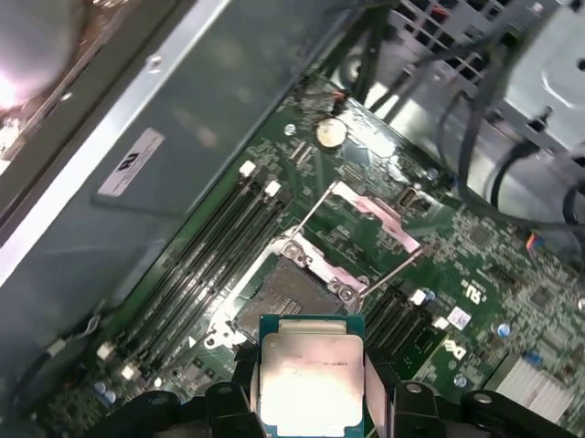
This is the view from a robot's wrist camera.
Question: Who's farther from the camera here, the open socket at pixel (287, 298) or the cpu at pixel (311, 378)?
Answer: The open socket is further.

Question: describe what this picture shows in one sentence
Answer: a black gripper holds a shiny processor over a green motherboard with an open socket, inside a metal computer case.

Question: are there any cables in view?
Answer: yes, there are dark cables at the upper right.

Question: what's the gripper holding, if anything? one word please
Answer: cpu

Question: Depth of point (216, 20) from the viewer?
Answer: The depth is 103 mm.

